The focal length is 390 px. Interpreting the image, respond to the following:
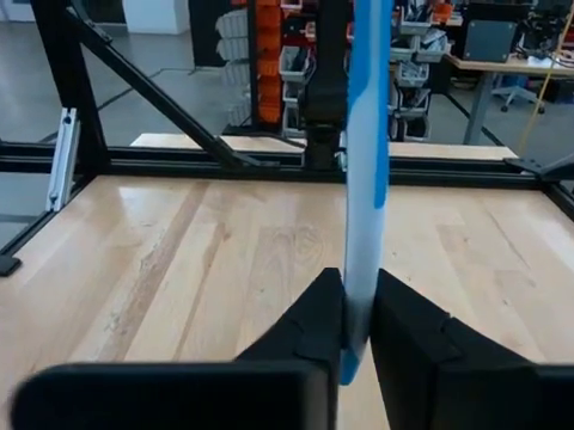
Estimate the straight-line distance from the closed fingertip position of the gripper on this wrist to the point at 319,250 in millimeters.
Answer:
361

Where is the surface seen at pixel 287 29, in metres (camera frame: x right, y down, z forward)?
(0.008, -1.109, 2.296)

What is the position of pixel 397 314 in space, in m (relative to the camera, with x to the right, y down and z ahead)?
(0.022, 0.020, 0.074)

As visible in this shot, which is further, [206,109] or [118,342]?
[206,109]

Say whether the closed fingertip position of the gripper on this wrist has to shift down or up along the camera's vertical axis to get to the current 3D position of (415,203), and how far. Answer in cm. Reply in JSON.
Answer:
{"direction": "up", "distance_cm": 3.6}

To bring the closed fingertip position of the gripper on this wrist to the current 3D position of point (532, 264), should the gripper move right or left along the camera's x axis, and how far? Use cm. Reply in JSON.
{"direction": "right", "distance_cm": 27.7}

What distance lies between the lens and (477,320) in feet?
1.207

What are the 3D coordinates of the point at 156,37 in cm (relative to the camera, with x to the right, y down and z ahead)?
(-176.5, -241.0, 533.6)

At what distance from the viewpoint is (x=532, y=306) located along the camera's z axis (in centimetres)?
38.2

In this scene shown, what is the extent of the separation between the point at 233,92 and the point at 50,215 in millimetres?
2433

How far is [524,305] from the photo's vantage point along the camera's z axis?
1.259 feet

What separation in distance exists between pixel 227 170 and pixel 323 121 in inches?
6.66

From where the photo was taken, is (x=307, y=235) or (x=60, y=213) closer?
(x=307, y=235)

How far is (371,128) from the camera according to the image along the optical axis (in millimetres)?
82

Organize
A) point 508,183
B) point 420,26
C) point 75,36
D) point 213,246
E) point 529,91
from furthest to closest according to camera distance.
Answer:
point 529,91 → point 420,26 → point 508,183 → point 75,36 → point 213,246

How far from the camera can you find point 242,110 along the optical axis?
2.838 m

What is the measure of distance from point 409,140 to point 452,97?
2.287 m

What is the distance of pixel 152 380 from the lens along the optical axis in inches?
1.39

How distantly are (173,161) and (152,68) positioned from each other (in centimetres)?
426.5

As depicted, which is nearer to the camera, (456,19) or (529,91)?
(456,19)

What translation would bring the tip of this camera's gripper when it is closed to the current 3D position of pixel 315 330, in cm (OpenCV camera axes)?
(-1.4, 0.1, -4.1)

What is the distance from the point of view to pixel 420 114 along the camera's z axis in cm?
218.9

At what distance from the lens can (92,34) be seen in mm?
524

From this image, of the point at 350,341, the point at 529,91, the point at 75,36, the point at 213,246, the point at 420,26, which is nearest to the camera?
the point at 350,341

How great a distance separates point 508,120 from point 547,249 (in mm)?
3693

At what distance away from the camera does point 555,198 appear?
56.2 cm

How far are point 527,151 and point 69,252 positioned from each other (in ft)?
10.762
